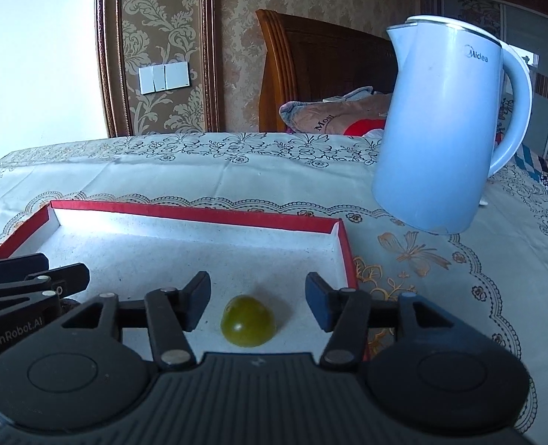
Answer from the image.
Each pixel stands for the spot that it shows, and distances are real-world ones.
Kindly provide the distance between the spot at (330, 66) and the spot at (413, 186). No need to be exact. Answer: 45in
Which of the spot at (134, 80) or the spot at (395, 272) is the shorter distance from the camera? Answer: the spot at (395, 272)
Distance of the spot at (414, 65) from the lens? No need to be exact. Answer: 9in
